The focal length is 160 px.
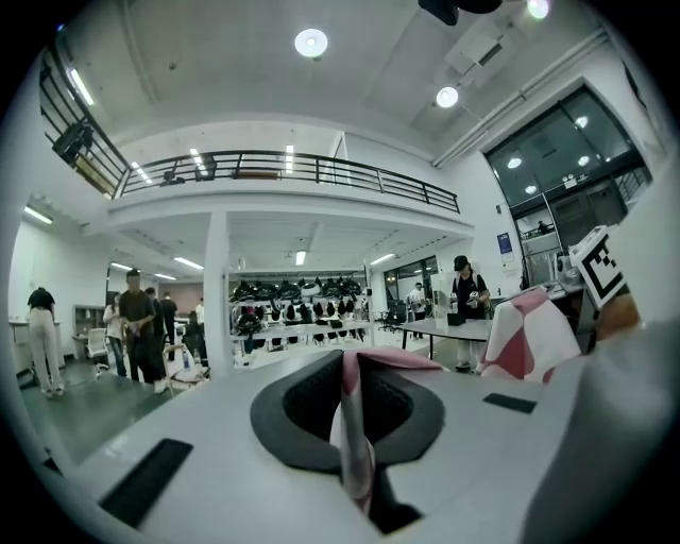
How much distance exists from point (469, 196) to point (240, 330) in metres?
5.790

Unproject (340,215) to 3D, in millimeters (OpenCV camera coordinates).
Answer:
(-18, -815, 2310)

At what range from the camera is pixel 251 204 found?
1919 millimetres

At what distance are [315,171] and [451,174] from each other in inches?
167.26

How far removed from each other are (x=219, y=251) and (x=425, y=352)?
367.2 cm

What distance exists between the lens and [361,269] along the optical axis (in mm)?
2417

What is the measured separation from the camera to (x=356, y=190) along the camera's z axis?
236.1 cm

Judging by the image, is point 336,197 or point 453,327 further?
point 336,197

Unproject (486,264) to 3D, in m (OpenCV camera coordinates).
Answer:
(3.594, -0.152, 3.227)

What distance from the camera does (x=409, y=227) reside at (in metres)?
2.897

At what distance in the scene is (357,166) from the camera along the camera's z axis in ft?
9.278

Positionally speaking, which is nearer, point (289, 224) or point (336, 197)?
point (336, 197)

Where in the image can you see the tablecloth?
(352, 425)

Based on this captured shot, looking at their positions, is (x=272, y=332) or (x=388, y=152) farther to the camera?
(x=388, y=152)

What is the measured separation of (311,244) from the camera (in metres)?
3.642

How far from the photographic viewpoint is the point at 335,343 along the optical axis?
8.637ft

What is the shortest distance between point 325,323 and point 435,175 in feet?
16.114

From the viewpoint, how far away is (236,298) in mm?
1797
